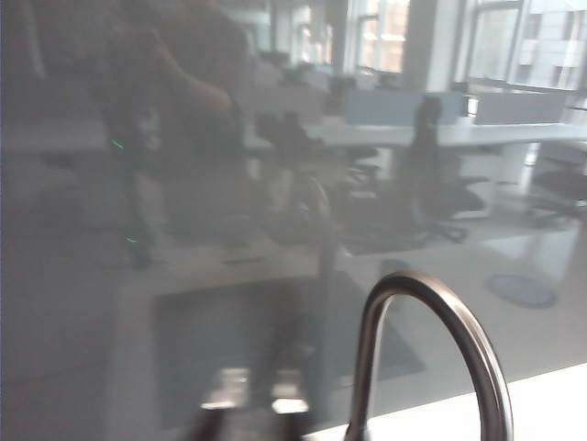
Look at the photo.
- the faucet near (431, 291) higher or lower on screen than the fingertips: higher
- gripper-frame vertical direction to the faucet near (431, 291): down
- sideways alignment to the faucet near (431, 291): right by 12.0 centimetres
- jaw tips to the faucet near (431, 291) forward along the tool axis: 22.4 centimetres
